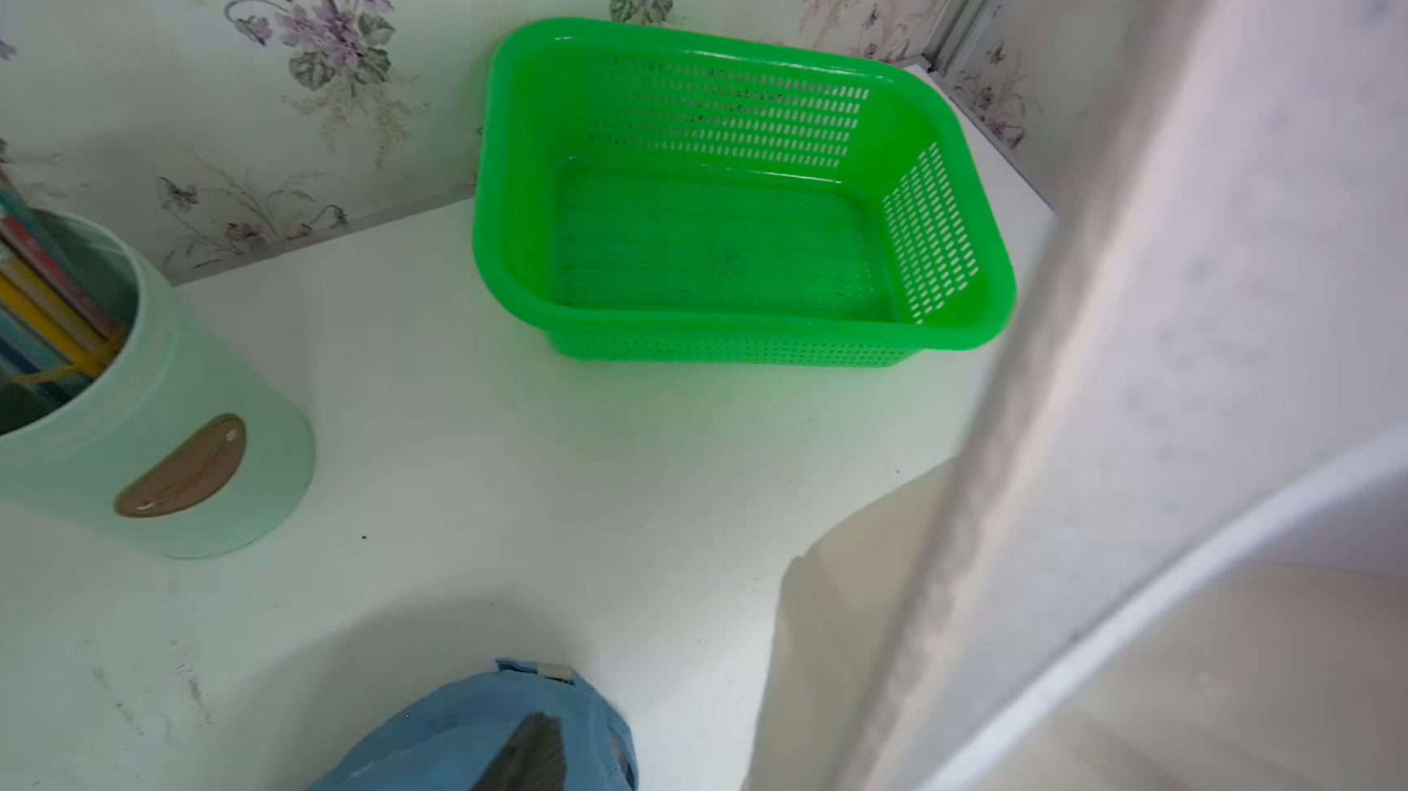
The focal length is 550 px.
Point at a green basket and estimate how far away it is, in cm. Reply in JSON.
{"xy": [731, 198], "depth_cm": 51.2}
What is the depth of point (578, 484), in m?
0.383
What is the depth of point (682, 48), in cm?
44.2
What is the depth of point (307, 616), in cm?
32.3
